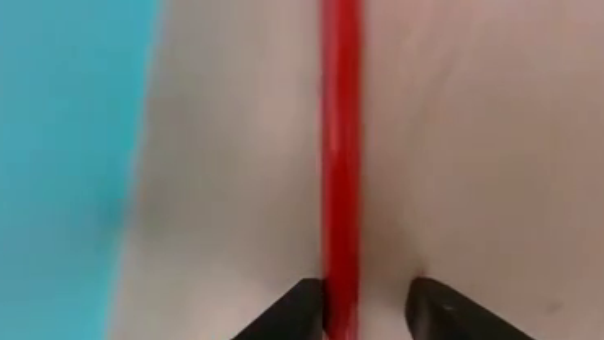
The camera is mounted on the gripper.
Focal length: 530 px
Question: how much farther is point (88, 256) compared to point (568, 61)
Give it in centimeters.
Answer: 2.3

Question: 5 centimeters: is the red pencil at (341, 264) farther than that from the camera? Write 1 for yes and 0 for no.
Answer: 1

Question: is the camera less than 18 centimeters away from point (334, 308)
Write 1 for yes and 0 for no.
Answer: 1

Question: From the camera, how far is point (412, 200) in centimeters?
Answer: 10.3

Question: From the camera, how far is point (572, 326) in centimeters?
Answer: 10.2

